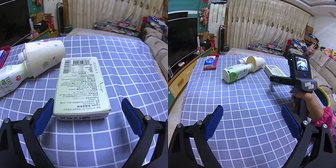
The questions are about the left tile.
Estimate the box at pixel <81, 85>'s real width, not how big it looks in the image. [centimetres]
7.3 cm
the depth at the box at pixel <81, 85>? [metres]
0.129 m
